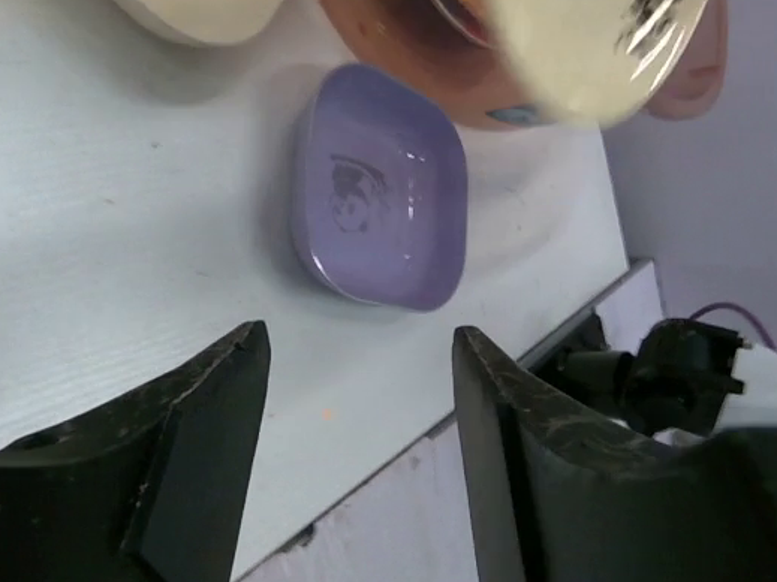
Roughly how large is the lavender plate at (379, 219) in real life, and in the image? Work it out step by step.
Real size ≈ 14.1 cm
Opposite edges: (373, 302), (391, 78)
Apparent size = √((391 - 373)² + (302 - 78)²) = 225 px
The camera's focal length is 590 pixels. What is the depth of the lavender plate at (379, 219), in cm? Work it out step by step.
Depth = focal length × real size / apparent size = 590 × 14.1 / 225 = 37.0 cm
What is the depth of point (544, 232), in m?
0.56
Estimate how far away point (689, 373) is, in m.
0.45
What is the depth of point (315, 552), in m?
0.34
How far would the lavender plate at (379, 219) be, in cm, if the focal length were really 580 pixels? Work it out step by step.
Depth = focal length × real size / apparent size = 580 × 14.1 / 225 = 36.3 cm
